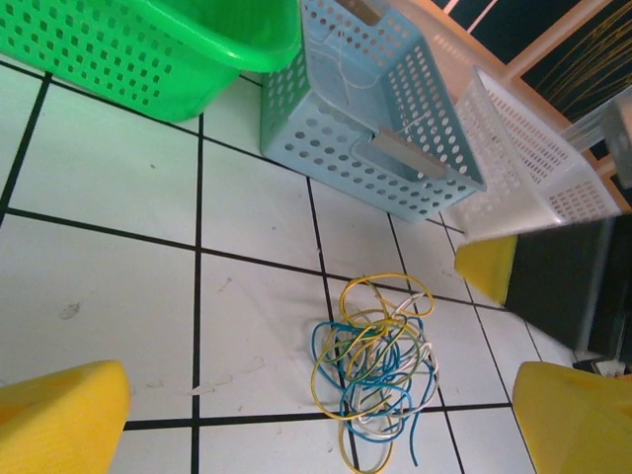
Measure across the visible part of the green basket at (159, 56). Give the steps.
Real size ≈ 15.9 cm
Edge pixels: (22, 60), (289, 60)
Apparent size = 289 - 22 = 267 px
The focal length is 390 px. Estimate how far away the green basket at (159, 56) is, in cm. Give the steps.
Distance from the camera = focal length × real size / apparent size = 390 × 15.9 / 267 = 23.2 cm
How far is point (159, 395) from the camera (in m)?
0.19
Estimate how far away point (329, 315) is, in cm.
28.2
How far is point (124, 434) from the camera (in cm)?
17.3
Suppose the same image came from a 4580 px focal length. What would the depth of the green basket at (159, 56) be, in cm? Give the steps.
Distance from the camera = focal length × real size / apparent size = 4580 × 15.9 / 267 = 272.7 cm
